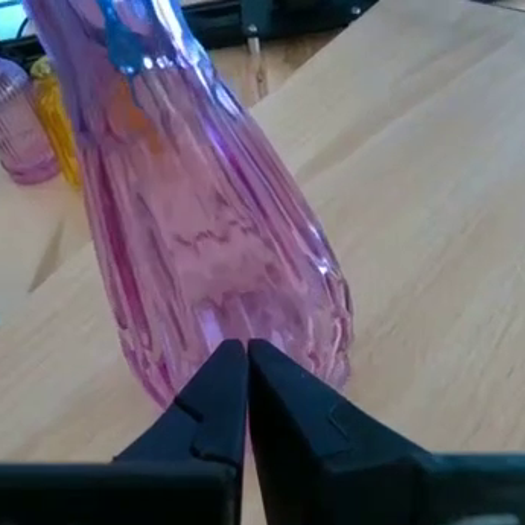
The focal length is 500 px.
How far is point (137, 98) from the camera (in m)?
0.12
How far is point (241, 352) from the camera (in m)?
0.10
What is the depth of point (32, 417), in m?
0.17
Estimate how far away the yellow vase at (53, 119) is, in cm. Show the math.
Actual span ≈ 10.7 cm
Edges: (37, 61), (71, 184)
Span in pixels = √((71 − 37)² + (184 − 61)²) = 128 px
Depth = focal length × actual span ÷ span in pixels = 500 × 10.7 ÷ 128 = 41.8 cm
